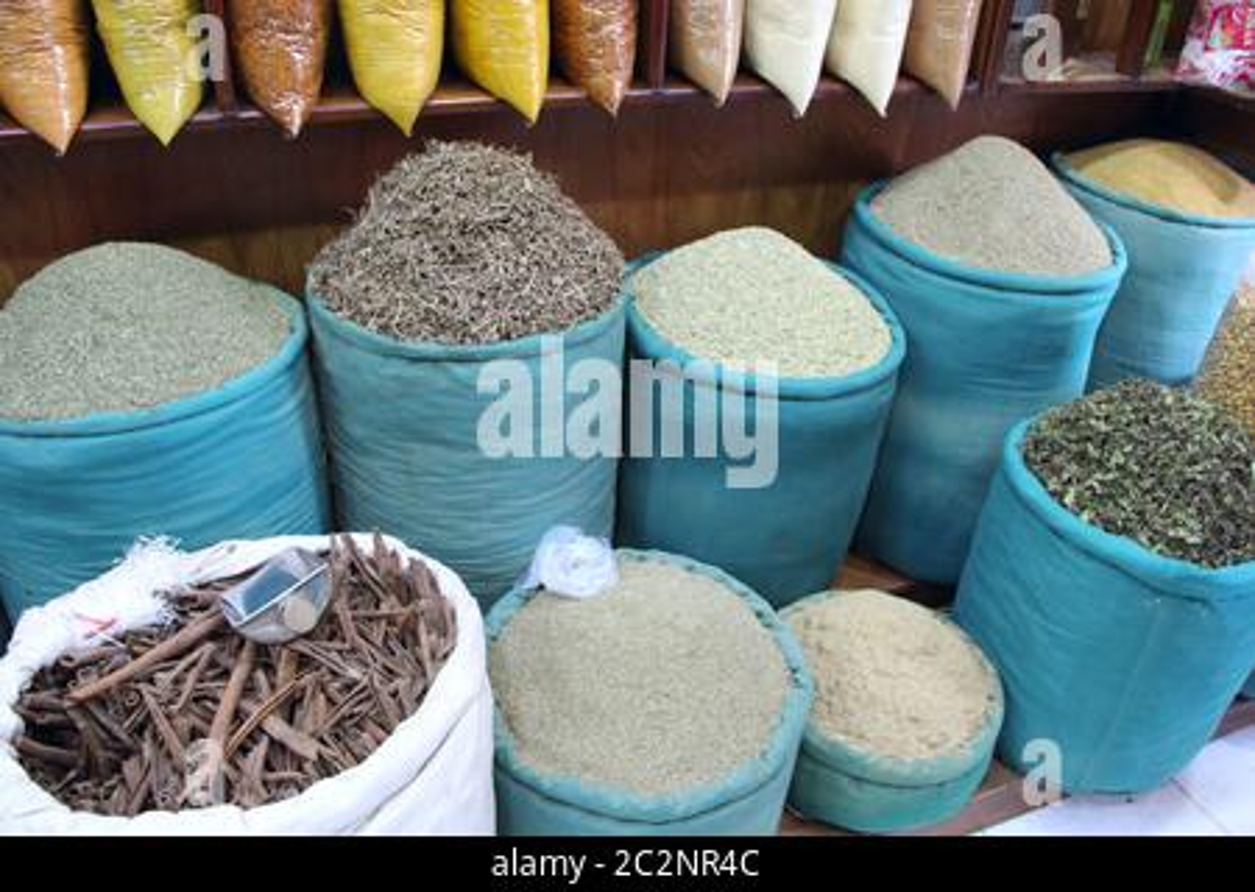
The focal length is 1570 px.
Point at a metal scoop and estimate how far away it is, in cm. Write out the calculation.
Pixel: (280, 597)
Endpoints: (232, 625), (327, 570)
Size in the image = sqrt((327 - 232)^2 + (625 - 570)^2) = 110 px
Real size: about 10.4 cm
Depth = focal length * real size / size in the image = 1570 * 10.4 / 110 = 148.4 cm
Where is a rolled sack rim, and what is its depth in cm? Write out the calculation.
Pixel: (687, 798)
Endpoints: (497, 765), (812, 692)
Size in the image = sqrt((812 - 497)^2 + (765 - 692)^2) = 323 px
Real size: about 32.0 cm
Depth = focal length * real size / size in the image = 1570 * 32.0 / 323 = 155.5 cm
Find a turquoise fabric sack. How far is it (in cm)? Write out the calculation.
Pixel: (963, 383)
Endpoints: (910, 575), (994, 274)
Size in the image = sqrt((994 - 910)^2 + (575 - 274)^2) = 313 px
Real size: about 40.6 cm
Depth = focal length * real size / size in the image = 1570 * 40.6 / 313 = 203.6 cm
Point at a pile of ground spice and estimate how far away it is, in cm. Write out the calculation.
Pixel: (467, 252)
Endpoints: (316, 257), (617, 252)
Size in the image = sqrt((617 - 316)^2 + (257 - 252)^2) = 301 px
Real size: about 32.7 cm
Depth = focal length * real size / size in the image = 1570 * 32.7 / 301 = 170.6 cm
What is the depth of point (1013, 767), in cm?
191.8
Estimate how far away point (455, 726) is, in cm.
143.2
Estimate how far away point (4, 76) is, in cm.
157.1
